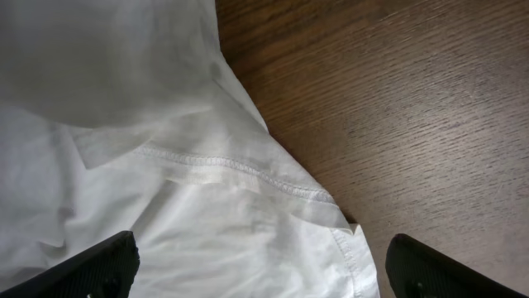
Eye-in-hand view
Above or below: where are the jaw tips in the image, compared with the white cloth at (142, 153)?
In the image, the jaw tips are below the white cloth at (142, 153).

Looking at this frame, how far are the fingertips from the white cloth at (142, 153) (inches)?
Around 4.2 inches, I'd say.

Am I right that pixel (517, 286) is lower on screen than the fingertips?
Yes.

